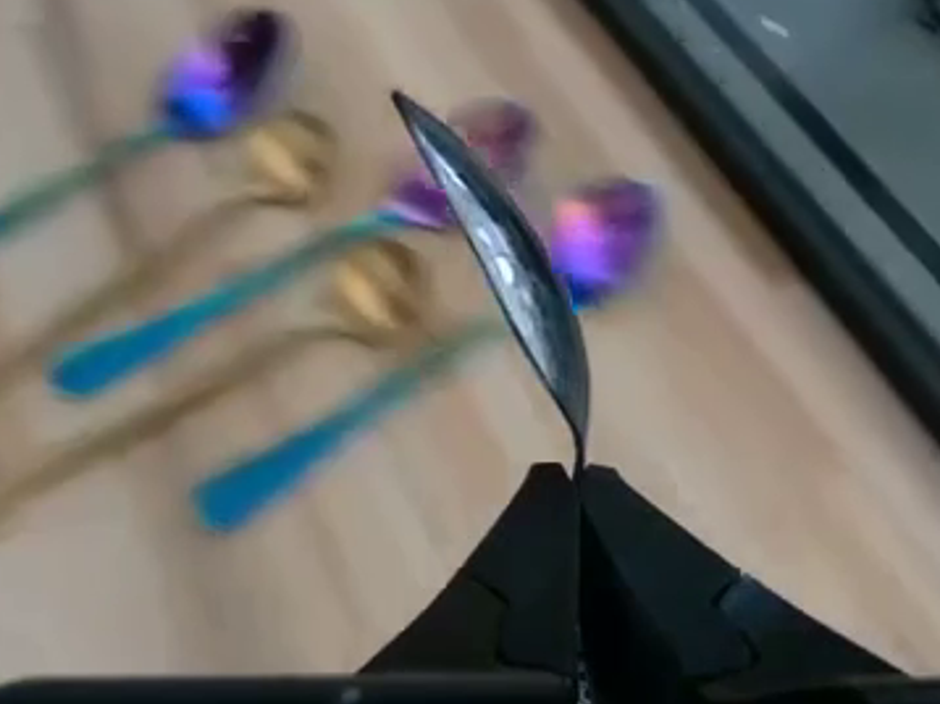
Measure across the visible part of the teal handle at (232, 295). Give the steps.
Physical size: about 13.7 cm
Edges: (54, 385), (387, 219)
Size in pixels = sqrt((387 - 54)^2 + (385 - 219)^2) = 372 px
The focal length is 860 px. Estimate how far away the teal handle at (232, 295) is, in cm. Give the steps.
Depth = focal length * physical size / size in pixels = 860 * 13.7 / 372 = 31.7 cm
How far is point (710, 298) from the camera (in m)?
0.353
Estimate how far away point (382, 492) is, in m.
0.288
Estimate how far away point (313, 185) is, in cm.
34.3
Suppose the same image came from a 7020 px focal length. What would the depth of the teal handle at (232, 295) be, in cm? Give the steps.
Depth = focal length * physical size / size in pixels = 7020 * 13.7 / 372 = 258.5 cm
